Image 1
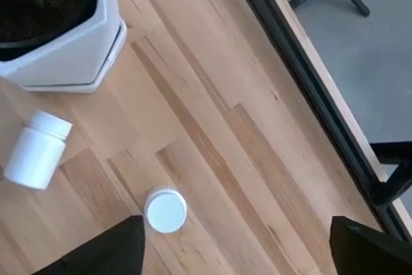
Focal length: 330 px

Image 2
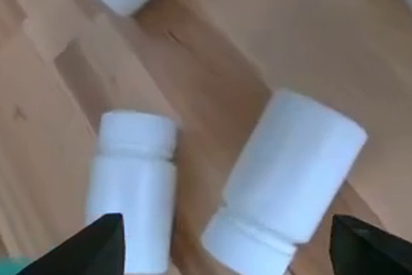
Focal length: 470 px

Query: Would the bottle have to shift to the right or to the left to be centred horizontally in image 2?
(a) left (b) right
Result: (b)
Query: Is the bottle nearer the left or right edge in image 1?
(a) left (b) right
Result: (a)
